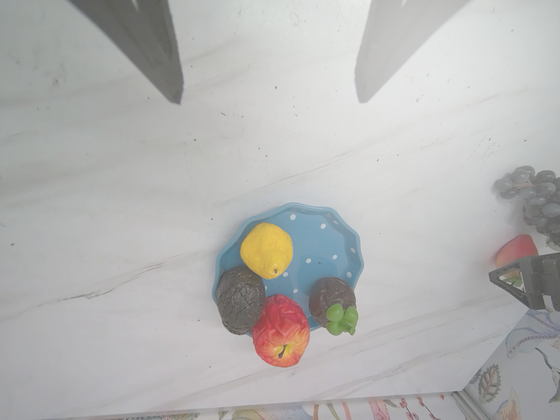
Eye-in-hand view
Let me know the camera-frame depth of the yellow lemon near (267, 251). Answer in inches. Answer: 9.3 inches
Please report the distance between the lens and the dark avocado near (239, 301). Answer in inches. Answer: 9.5 inches
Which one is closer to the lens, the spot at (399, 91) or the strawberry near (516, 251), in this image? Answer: The spot at (399, 91)
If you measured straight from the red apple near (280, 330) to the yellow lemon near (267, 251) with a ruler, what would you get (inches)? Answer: 3.7 inches
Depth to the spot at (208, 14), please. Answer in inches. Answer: 7.9 inches
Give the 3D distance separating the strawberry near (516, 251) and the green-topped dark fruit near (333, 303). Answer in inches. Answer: 13.8 inches
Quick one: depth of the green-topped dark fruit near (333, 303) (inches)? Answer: 11.3 inches
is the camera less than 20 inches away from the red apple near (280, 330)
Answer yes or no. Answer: Yes
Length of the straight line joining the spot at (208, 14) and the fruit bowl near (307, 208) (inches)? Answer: 7.4 inches
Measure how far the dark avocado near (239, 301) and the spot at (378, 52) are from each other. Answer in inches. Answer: 8.9 inches
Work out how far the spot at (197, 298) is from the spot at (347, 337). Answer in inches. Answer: 10.6 inches
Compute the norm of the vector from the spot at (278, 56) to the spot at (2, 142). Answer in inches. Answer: 9.9 inches
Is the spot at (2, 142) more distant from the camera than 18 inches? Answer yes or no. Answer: No
